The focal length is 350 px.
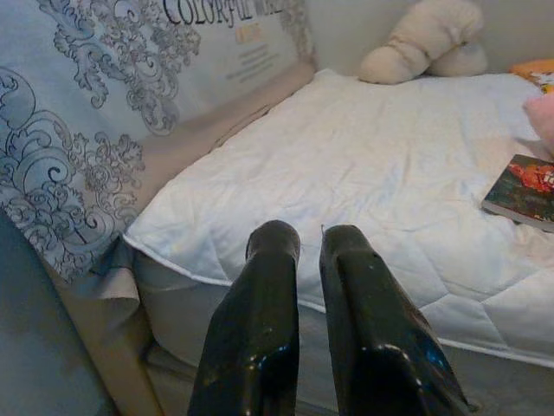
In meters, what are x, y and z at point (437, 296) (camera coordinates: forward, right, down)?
(0.430, 0.193, 0.108)

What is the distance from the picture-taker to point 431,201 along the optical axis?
53.1cm

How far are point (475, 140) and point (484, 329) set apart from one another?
1.497 ft

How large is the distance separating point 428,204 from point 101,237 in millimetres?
489

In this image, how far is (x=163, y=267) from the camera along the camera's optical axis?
54.0cm

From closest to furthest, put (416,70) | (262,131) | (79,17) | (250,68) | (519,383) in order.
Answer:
1. (519,383)
2. (79,17)
3. (262,131)
4. (250,68)
5. (416,70)

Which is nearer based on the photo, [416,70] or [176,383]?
[176,383]

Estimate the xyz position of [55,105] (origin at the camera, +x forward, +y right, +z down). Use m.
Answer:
(0.498, -0.317, -0.147)

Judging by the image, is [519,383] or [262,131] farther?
[262,131]

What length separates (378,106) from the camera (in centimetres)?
100.5

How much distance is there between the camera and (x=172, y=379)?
693 millimetres

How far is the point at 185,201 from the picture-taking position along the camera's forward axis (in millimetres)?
584

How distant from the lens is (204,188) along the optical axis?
61.2 cm

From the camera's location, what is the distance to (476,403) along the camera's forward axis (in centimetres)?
46.4

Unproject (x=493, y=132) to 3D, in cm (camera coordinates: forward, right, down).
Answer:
(76.6, 46.8, -16.7)

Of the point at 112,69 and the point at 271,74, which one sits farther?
the point at 271,74

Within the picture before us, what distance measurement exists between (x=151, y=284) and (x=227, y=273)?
141 mm

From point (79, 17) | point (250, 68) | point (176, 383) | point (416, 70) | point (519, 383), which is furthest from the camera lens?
point (416, 70)

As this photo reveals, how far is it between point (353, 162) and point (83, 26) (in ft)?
1.641

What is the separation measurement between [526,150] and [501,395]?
0.459m

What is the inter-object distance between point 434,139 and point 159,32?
1.984 ft

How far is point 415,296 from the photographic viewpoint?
17.22 inches

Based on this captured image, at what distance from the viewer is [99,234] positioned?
52.3 centimetres
